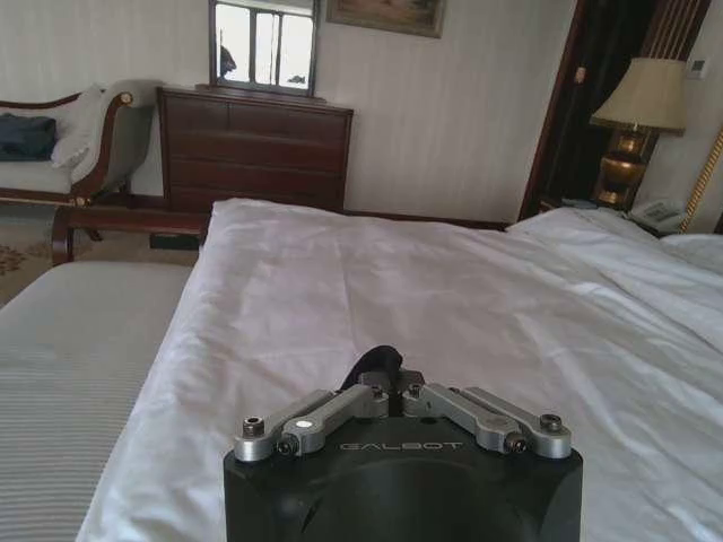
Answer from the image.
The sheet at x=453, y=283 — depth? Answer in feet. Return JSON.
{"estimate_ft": 3.6}

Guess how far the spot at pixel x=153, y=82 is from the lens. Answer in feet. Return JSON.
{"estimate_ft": 8.4}

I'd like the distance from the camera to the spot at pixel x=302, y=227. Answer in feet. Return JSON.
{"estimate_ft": 4.3}

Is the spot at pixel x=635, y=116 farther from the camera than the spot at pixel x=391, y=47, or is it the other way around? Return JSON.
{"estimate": "spot at pixel x=391, y=47"}

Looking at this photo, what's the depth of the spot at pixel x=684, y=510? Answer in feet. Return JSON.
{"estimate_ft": 1.9}

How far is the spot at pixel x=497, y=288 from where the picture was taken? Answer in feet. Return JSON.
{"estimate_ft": 3.6}

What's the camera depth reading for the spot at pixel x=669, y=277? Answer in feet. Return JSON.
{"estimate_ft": 3.7}

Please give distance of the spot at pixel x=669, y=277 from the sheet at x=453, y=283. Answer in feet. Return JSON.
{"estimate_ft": 1.8}

